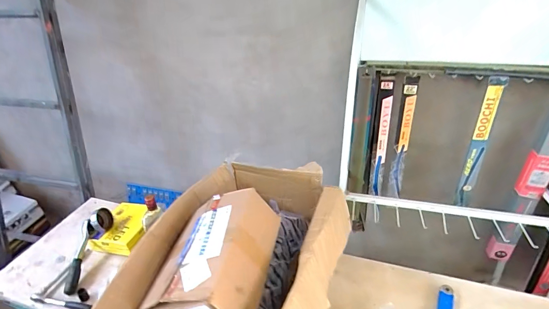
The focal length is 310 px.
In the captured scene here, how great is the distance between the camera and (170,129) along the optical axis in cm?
152.6

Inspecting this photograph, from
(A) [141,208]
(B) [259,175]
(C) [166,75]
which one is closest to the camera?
(B) [259,175]

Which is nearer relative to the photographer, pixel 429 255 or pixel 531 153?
pixel 531 153

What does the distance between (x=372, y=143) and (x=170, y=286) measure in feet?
2.92

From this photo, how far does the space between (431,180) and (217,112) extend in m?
1.00

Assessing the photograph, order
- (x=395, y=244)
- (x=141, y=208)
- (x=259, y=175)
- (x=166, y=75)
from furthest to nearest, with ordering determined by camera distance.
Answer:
1. (x=395, y=244)
2. (x=166, y=75)
3. (x=141, y=208)
4. (x=259, y=175)

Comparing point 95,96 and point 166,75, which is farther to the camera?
point 95,96

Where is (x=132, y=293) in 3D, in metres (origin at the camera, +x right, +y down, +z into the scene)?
(-0.326, 0.319, 0.719)

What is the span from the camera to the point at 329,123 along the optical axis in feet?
4.43

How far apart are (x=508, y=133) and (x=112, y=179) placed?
1.88 m

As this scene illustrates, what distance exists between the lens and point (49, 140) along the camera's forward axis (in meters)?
1.74

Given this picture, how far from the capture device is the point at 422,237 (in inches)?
55.40

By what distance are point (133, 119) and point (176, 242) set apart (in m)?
0.90

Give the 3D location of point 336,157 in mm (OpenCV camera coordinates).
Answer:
(282, 15, 1421)

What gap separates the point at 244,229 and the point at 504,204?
3.521 ft

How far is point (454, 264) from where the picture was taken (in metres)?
1.45

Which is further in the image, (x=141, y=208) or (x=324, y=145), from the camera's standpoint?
(x=324, y=145)

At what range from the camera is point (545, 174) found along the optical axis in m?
1.07

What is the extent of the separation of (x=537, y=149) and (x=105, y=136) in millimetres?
1849

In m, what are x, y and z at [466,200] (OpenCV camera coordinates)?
(0.809, 0.195, 1.322)

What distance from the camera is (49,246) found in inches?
41.45

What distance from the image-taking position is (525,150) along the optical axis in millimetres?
1140

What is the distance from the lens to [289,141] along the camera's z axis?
145.3 centimetres
